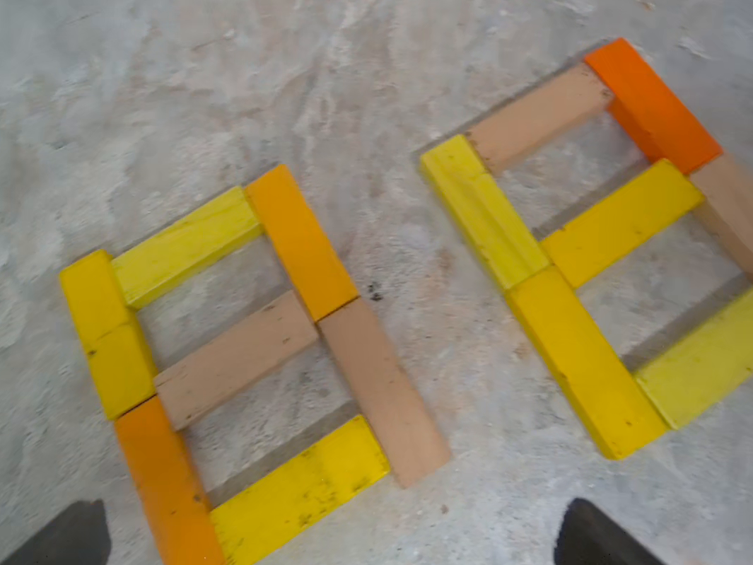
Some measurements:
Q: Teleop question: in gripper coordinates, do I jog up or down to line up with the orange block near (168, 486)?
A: down
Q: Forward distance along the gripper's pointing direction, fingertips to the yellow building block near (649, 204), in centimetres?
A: 18.1
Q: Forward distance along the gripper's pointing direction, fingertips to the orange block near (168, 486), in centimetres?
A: 10.1
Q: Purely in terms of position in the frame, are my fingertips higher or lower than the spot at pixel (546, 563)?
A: higher
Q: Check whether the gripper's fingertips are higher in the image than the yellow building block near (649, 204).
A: nope
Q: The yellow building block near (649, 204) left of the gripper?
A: nope
